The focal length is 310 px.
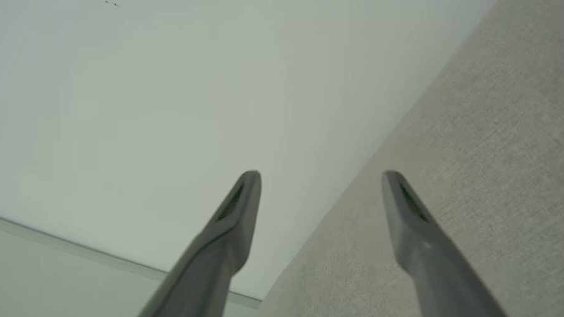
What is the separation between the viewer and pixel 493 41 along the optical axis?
0.920ft

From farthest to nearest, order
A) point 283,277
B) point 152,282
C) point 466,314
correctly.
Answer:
point 152,282, point 283,277, point 466,314

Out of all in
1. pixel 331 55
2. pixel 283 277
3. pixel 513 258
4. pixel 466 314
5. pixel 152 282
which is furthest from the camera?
pixel 152 282

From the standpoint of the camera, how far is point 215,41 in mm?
576

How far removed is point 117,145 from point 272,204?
0.390 meters

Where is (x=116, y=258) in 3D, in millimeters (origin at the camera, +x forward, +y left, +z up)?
(1017, 520, -316)

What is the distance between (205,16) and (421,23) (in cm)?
36.9

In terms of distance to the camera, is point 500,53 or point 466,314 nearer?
point 466,314

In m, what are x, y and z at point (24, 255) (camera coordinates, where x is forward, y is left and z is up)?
(0.935, 0.738, -0.281)

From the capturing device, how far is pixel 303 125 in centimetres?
63.7

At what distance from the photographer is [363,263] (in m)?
0.331

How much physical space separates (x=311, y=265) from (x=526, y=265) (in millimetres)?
354

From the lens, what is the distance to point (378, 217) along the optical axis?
1.123ft

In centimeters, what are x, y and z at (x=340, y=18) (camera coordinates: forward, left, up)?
(50.9, -9.8, 23.5)

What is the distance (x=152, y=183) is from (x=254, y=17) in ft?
1.630

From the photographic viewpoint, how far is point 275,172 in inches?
28.44

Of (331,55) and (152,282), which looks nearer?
(331,55)

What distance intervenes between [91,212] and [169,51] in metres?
0.567

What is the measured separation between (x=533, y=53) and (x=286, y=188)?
1.898 ft

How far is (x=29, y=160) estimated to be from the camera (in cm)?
82.0

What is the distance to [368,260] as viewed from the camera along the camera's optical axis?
32.3 centimetres

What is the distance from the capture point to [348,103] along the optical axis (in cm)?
59.0

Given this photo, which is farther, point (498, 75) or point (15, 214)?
point (15, 214)
